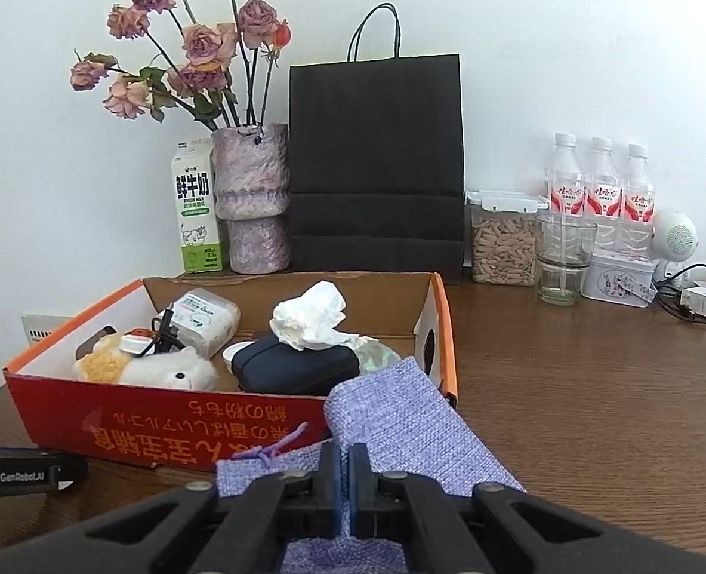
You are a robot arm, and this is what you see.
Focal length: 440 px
Depth comparison of point (x=335, y=125) and point (x=48, y=318): the farther is point (x=48, y=318).
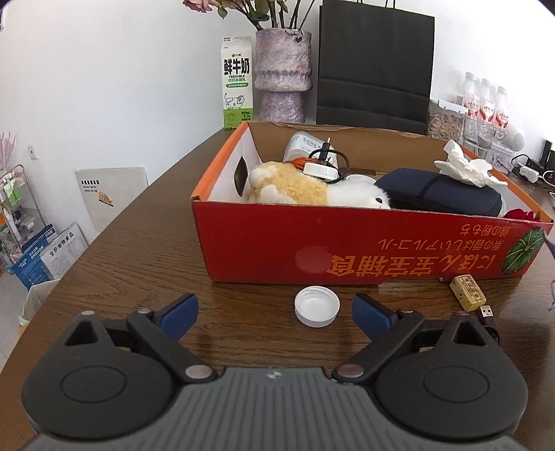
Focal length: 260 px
Depth comparison of point (x=362, y=316) and point (x=250, y=12): the farther is point (x=250, y=12).
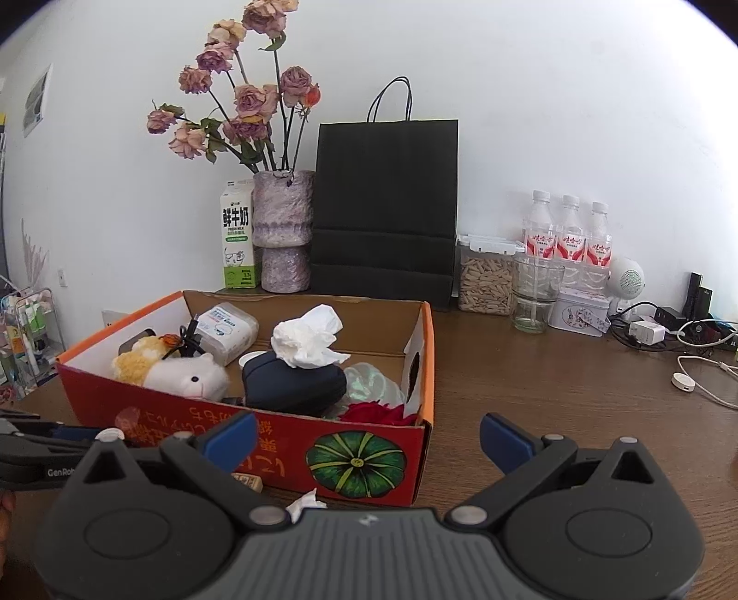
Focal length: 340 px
Depth comparison of point (x=310, y=158) and point (x=546, y=456): the farther is point (x=310, y=158).
